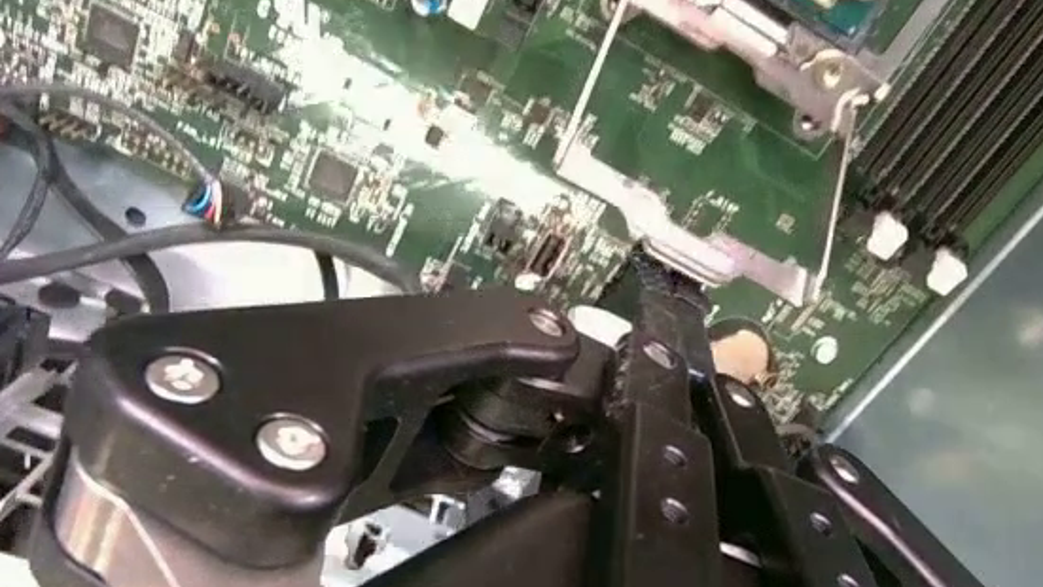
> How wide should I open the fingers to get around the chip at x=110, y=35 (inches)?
0.5 in
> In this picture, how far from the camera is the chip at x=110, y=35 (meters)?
0.178 m
